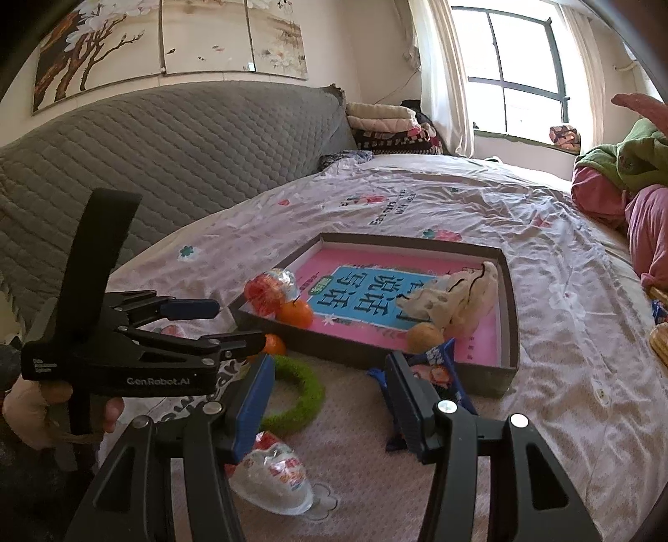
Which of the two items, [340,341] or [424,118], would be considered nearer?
[340,341]

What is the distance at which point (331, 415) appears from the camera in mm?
185

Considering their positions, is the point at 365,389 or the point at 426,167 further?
the point at 426,167

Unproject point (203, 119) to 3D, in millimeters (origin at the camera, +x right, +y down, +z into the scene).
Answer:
(-479, -644, 707)

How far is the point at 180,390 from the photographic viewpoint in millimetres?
109

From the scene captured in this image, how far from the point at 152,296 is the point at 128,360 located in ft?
0.431

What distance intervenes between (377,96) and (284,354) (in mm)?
2913

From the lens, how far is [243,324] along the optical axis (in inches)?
11.31

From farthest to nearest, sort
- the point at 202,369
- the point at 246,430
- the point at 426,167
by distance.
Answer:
the point at 426,167, the point at 202,369, the point at 246,430

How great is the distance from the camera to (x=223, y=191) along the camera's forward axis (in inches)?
33.28

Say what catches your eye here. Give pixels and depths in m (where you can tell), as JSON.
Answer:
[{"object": "clear jelly cup", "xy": [278, 480]}, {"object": "blue Oreo pack", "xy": [434, 371], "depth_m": 0.159}]

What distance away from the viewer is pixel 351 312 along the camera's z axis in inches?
11.55

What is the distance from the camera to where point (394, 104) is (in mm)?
2114

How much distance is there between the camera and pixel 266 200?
0.768 m

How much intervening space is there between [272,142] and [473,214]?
0.947m

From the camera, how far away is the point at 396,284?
0.328 m

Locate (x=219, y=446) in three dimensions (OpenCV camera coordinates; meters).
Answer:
(-0.034, 0.047, 0.062)

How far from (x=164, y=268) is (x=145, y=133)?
0.516 metres
